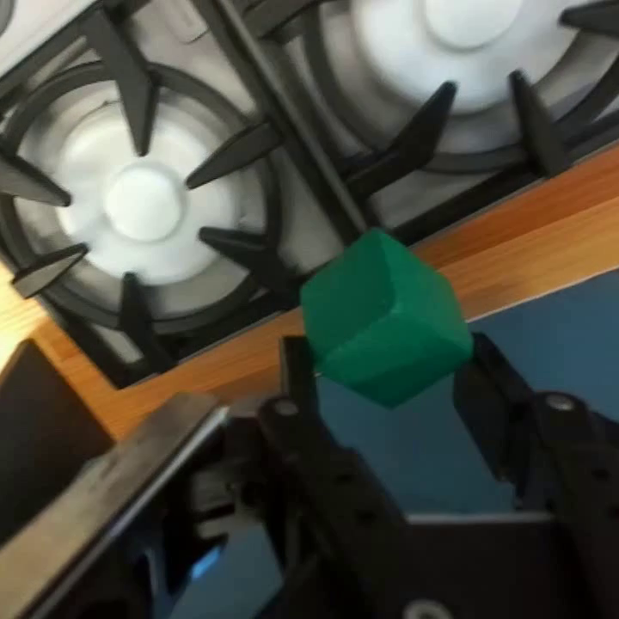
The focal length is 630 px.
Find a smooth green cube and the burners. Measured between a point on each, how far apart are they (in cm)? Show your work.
Smooth green cube: pixel (388, 319), depth ~ 13.8 cm
Burners: pixel (144, 202), depth ~ 24.9 cm
Difference in the image plane ~ 9.0 cm
Depth difference = 24.9 - 13.8 = 11.1 cm
Straight-line distance = sqrt(difference in the image plane**2 + depth difference**2) = sqrt(9.0**2 + 11.1**2) = 14.3 cm
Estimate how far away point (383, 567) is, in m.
0.08
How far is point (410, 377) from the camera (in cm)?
15.3
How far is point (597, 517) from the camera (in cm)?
8.7
